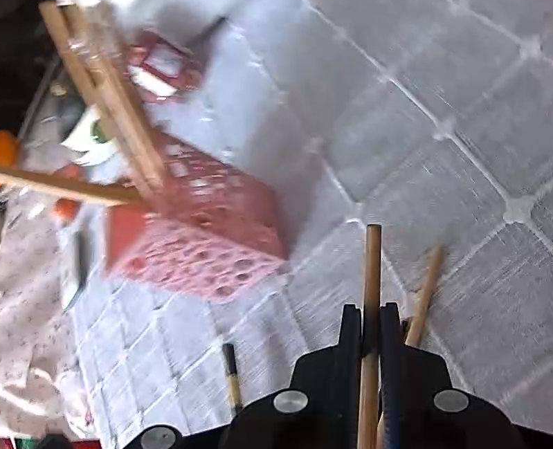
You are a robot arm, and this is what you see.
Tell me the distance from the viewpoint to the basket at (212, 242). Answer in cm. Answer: 25.0 cm
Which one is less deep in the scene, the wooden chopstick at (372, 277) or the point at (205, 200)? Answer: the wooden chopstick at (372, 277)
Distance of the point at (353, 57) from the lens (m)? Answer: 0.299 m
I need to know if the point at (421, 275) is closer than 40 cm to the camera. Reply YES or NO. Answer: YES
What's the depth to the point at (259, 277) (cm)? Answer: 29.4 cm
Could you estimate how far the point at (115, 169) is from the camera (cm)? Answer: 54.8 cm
